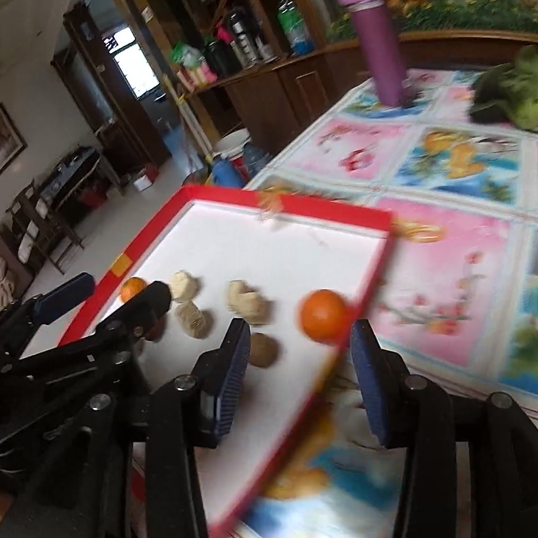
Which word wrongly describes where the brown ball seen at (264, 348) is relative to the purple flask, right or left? right
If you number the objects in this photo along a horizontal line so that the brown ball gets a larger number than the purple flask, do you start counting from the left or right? right
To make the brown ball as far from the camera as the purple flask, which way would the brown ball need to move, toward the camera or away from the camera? away from the camera
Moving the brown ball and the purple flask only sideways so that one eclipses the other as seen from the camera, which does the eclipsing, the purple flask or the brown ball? the brown ball
